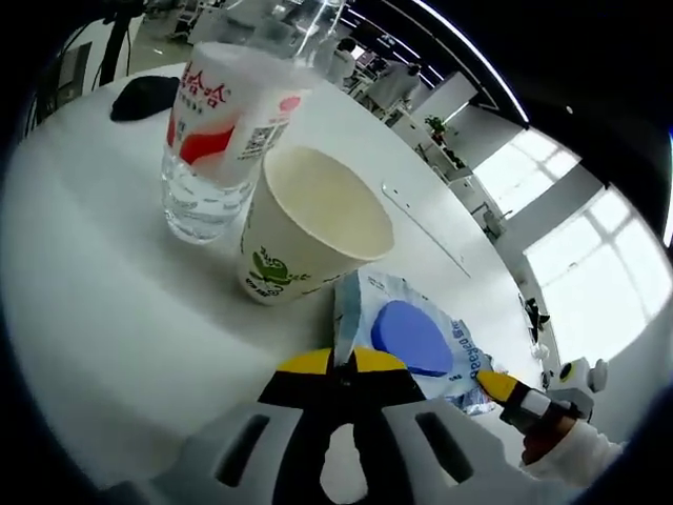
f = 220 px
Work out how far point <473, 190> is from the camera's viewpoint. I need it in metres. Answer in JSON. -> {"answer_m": 3.009}
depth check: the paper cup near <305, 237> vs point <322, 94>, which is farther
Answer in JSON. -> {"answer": "point <322, 94>"}
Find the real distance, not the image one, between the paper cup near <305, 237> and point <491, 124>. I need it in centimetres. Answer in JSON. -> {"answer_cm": 601.6}
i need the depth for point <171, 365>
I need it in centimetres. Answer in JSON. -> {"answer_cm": 7.8}
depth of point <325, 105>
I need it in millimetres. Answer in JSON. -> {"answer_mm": 447}
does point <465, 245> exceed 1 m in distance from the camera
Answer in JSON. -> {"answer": false}
